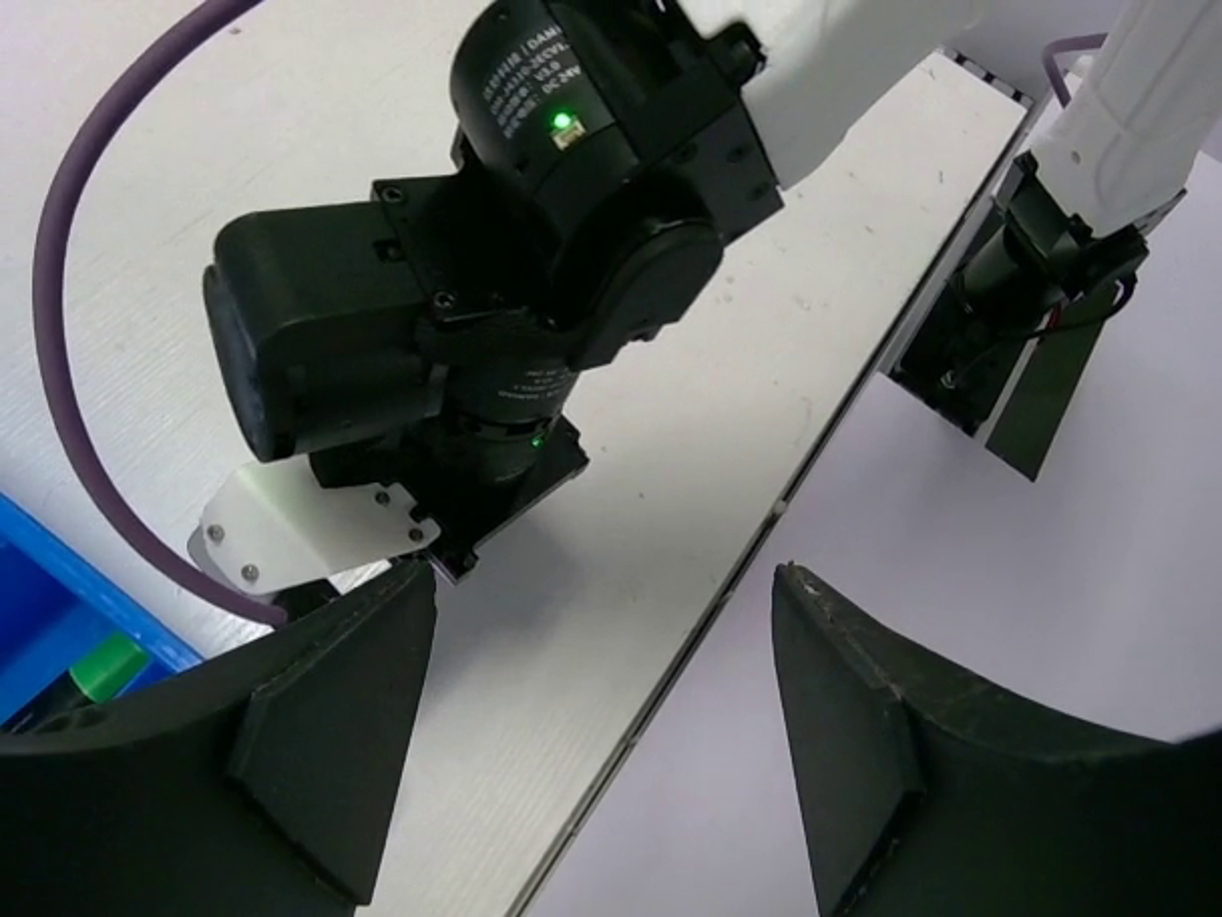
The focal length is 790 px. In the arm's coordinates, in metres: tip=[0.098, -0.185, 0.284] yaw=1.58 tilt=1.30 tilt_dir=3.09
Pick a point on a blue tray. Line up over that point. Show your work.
Blue tray: pixel (61, 608)
Where the gripper would land: (502, 738)
Error right in the image ≈ -0.217 m
Error up in the image ≈ 0.053 m
Image right, in the arm's axes = (cos(yaw), sin(yaw)) = (cos(1.58), sin(1.58)) = (-0.009, 1.000)
Image up, in the arm's axes = (-sin(yaw), cos(yaw)) = (-1.000, -0.009)
Move = error right · image right + error up · image up = -0.217 · (-0.009, 1.000) + 0.053 · (-1.000, -0.009) = (-0.051, -0.217) m
New position = tip + move = (0.098, -0.185) + (-0.051, -0.217) = (0.047, -0.402) m
Length of the move = √((-0.051)² + (-0.217)²) = 0.223 m
Lined up already (within 0.02 m)? 0.223 ≥ 0.02, so no
